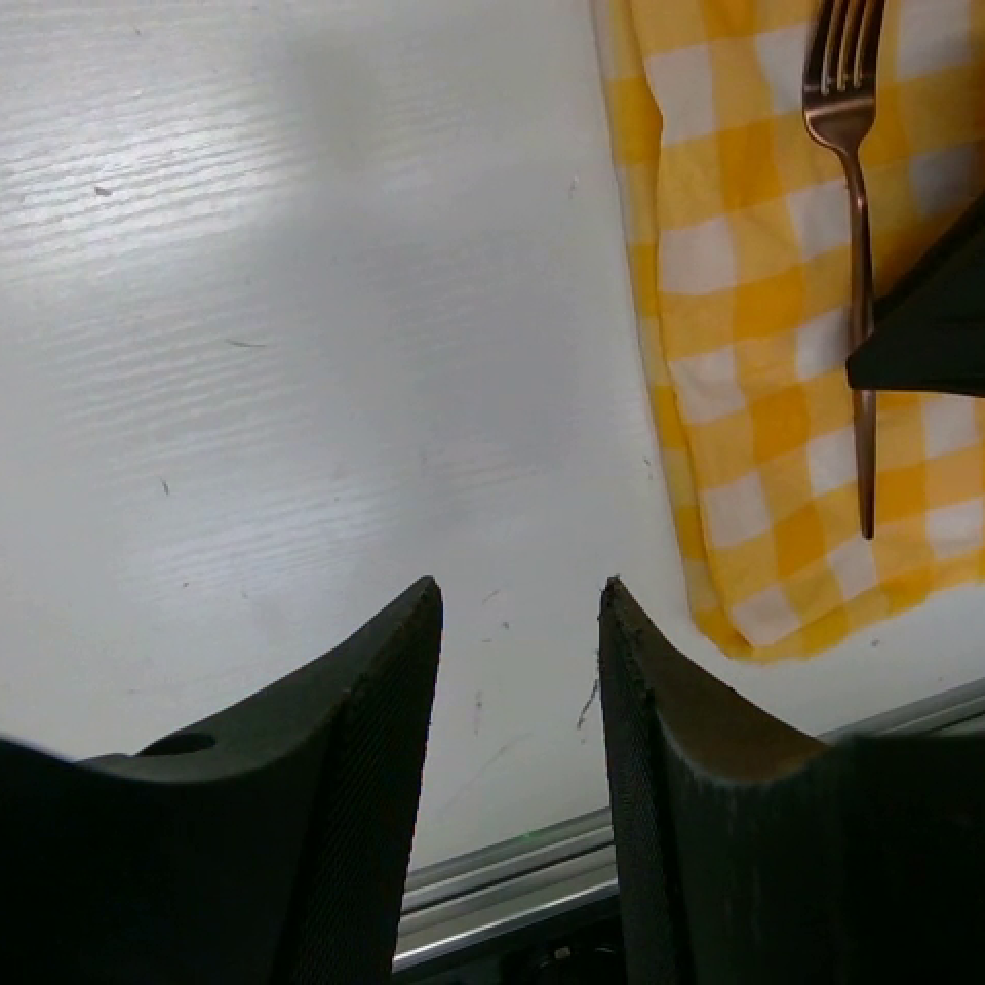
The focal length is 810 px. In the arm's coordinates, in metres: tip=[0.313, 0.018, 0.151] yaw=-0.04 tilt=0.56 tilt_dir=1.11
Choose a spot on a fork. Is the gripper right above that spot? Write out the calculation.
Fork: at (846, 40)
Going straight down, the gripper lands at: (430, 400)
Offset right in the image ≈ 0.137 m
Offset up in the image ≈ 0.115 m
Image right, in the arm's axes = (cos(yaw), sin(yaw)) = (cos(-0.04), sin(-0.04)) = (0.999, -0.040)
Image up, in the arm's axes = (-sin(yaw), cos(yaw)) = (0.040, 0.999)
Move = offset right · image right + offset up · image up = 0.137 · (0.999, -0.040) + 0.115 · (0.040, 0.999) = (0.141, 0.109) m
Target = tip + move = (0.313, 0.018) + (0.141, 0.109) = (0.454, 0.127) m
Distance to move = √(0.141² + 0.109²) = 0.178 m
Lined up (within 0.02 m)? 0.178 ≥ 0.02, so no
